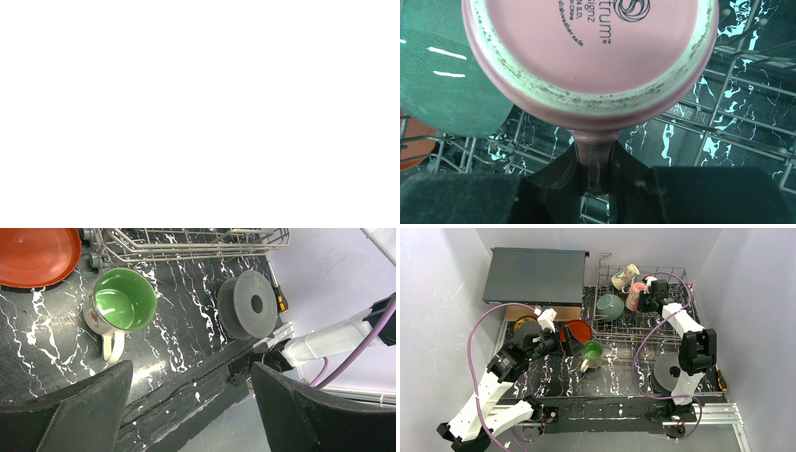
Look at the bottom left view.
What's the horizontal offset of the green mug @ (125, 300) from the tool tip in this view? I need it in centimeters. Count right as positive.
-14

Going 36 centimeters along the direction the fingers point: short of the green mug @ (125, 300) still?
no

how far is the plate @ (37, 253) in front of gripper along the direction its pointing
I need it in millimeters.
249

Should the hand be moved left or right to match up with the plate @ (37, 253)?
left

